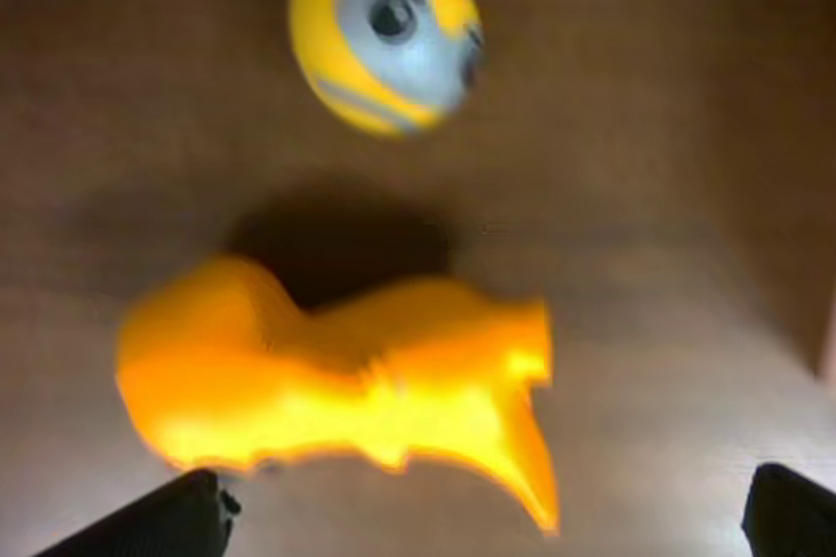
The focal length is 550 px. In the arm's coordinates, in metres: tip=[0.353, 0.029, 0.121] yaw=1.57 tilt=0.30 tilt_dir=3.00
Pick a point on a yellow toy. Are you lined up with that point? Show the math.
Yellow toy: pixel (385, 48)
Going straight down, the gripper lands at: (478, 374)
Gap right in the picture ≈ -0.026 m
Gap up in the picture ≈ 0.094 m
Picture right, in the arm's axes = (cos(yaw), sin(yaw)) = (cos(1.57), sin(1.57)) = (0.001, 1.000)
Picture up, in the arm's axes = (-sin(yaw), cos(yaw)) = (-1.000, 0.001)
Move = gap right * picture right + gap up * picture up = -0.026 * (0.001, 1.000) + 0.094 * (-1.000, 0.001) = (-0.094, -0.026) m
Target = tip + move = (0.353, 0.029) + (-0.094, -0.026) = (0.259, 0.003) m
Distance to move = sqrt((-0.094)^2 + (-0.026)^2) = 0.098 m
Lined up (within 0.02 m)? 0.098 >= 0.02, so no
